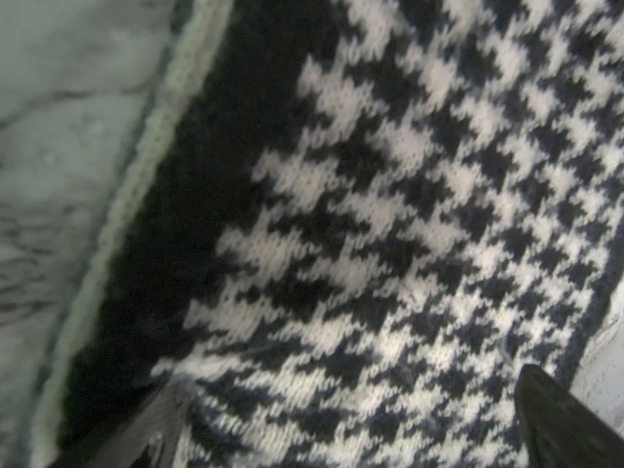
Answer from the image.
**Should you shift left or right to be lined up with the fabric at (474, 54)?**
Relative to the gripper, the fabric at (474, 54) is on the right.

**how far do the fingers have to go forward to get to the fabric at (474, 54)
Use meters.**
Only counting the approach direction, the fabric at (474, 54) is forward of the fingertip plane by 0.055 m.

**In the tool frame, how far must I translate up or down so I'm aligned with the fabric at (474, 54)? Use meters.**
In the end effector's frame, the vertical correction needed to align with the fabric at (474, 54) is 0.074 m up.

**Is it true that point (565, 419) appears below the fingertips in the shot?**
Yes.

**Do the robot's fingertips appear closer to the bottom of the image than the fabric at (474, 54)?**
Yes.

